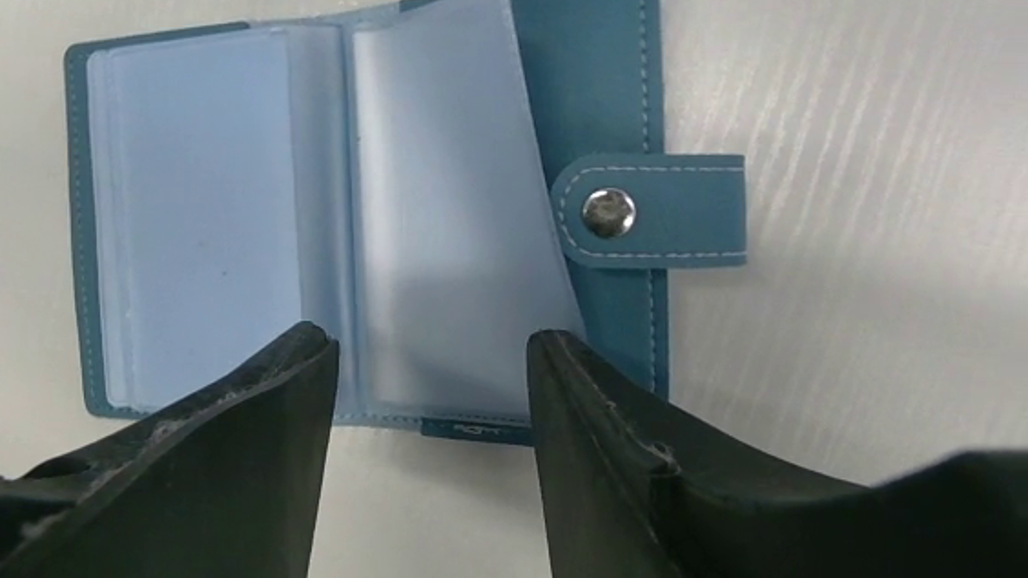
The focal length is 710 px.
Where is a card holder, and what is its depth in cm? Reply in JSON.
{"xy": [370, 174], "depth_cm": 16.0}
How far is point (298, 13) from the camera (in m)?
0.180
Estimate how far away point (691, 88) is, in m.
0.164
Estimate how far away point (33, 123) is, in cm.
19.6
